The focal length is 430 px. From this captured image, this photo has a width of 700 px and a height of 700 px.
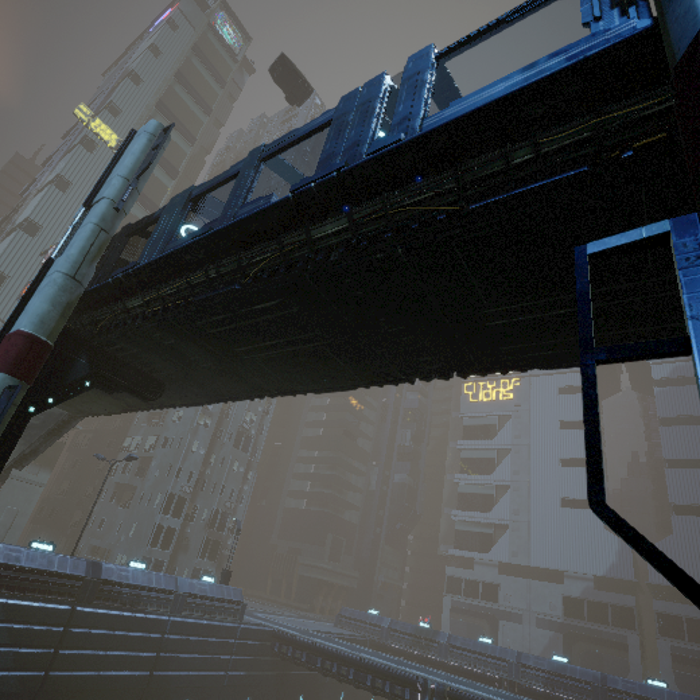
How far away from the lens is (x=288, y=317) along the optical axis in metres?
8.96

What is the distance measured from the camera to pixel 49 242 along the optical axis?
40605mm

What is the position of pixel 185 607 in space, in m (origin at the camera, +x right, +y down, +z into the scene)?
(-10.57, 16.51, 26.13)

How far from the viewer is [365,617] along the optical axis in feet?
140

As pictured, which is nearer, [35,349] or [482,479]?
[35,349]

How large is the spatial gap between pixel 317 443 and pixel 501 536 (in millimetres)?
31399

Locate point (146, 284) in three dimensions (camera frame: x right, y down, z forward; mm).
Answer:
(-4966, -1558, 10359)

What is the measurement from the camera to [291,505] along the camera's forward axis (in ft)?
217

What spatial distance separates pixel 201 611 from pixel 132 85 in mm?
55784

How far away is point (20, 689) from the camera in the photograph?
1838cm

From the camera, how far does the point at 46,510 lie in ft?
159

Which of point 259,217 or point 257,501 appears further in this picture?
point 257,501

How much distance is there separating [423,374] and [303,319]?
3107mm

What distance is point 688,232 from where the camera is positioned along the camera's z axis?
2750 mm

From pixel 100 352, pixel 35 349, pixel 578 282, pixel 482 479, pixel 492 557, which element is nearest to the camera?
pixel 578 282

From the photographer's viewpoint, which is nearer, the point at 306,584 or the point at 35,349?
the point at 35,349

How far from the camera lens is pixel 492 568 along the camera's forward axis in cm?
6191

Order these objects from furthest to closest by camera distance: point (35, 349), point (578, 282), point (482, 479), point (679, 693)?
1. point (482, 479)
2. point (679, 693)
3. point (35, 349)
4. point (578, 282)

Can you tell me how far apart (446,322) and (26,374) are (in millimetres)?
9402

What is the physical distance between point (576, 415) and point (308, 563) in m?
46.0

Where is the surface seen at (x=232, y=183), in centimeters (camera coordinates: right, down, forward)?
(-2001, -2775, 7357)

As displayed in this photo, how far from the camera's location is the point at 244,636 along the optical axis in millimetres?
28989

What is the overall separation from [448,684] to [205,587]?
16.3 meters
